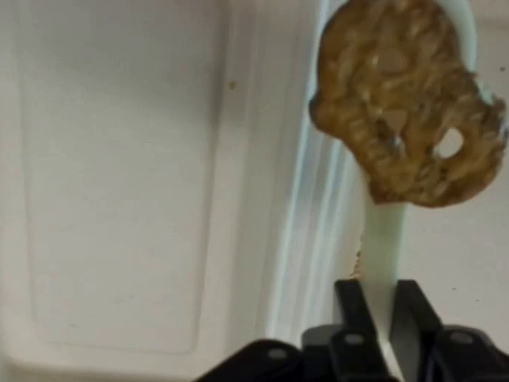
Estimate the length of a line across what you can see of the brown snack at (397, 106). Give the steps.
Physical size ≈ 3.5 cm
Endpoints: (343, 141), (464, 64)
Apparent size = √((464 − 343)² + (141 − 64)²) = 143 px
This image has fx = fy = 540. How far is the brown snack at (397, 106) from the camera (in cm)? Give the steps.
Distance from the camera = focal length × physical size ÷ apparent size = 540 × 3.5 ÷ 143 = 13.2 cm
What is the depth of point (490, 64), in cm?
21.8
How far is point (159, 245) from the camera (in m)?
0.240
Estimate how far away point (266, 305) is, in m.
0.247
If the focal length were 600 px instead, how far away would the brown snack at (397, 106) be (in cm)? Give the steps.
Distance from the camera = focal length × physical size ÷ apparent size = 600 × 3.5 ÷ 143 = 14.7 cm
